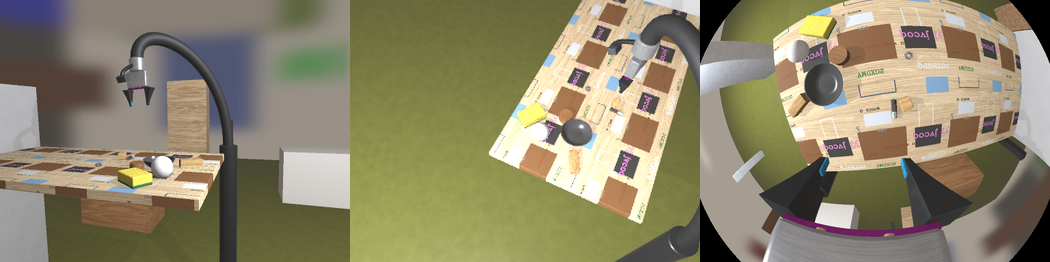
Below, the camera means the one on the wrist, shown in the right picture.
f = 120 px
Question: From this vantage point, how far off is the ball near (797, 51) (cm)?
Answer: 19.5 centimeters.

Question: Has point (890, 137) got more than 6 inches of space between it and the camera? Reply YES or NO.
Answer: YES.

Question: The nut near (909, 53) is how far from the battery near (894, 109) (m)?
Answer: 0.154 meters.

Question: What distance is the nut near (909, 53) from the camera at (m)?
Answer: 0.240 meters.

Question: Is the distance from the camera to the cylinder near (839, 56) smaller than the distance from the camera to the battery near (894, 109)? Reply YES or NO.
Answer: YES.

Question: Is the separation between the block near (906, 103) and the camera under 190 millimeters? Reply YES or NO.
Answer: NO.

